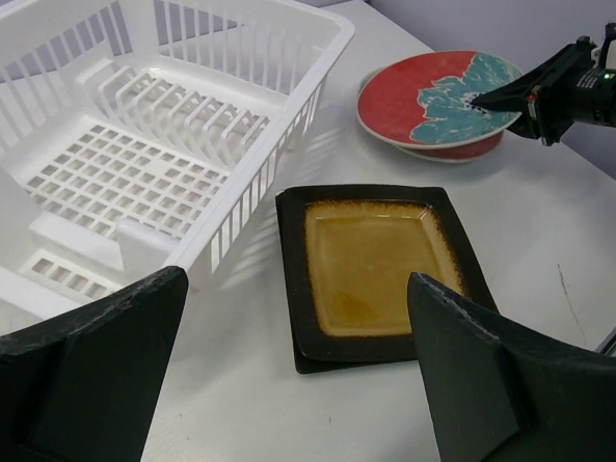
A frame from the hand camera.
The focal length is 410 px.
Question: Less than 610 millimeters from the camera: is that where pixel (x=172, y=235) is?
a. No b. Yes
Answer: b.

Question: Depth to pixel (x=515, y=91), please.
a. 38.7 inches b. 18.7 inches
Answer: b.

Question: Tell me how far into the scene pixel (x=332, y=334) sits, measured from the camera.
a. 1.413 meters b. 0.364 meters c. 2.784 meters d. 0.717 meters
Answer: b.

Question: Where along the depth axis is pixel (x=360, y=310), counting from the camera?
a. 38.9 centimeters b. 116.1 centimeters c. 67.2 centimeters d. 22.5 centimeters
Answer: a.

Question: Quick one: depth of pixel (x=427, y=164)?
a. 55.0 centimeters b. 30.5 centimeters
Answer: a.

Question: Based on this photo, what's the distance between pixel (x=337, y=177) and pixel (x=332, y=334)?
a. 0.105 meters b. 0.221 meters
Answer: b.

